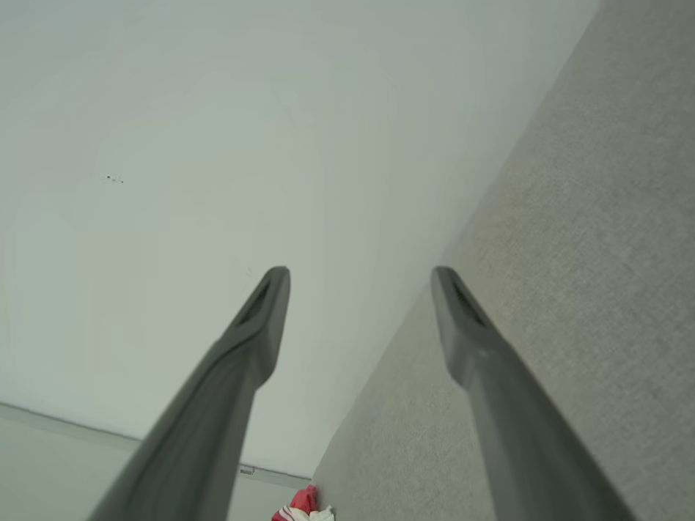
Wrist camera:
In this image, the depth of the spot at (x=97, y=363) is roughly 85.6 centimeters.
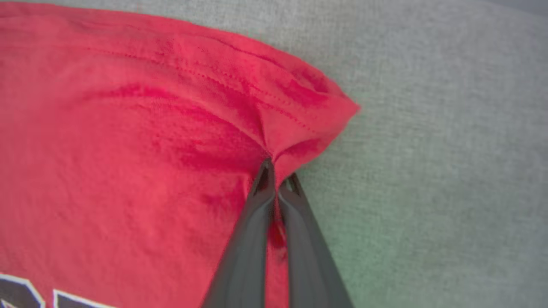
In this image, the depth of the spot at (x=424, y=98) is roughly 9.9 centimeters.
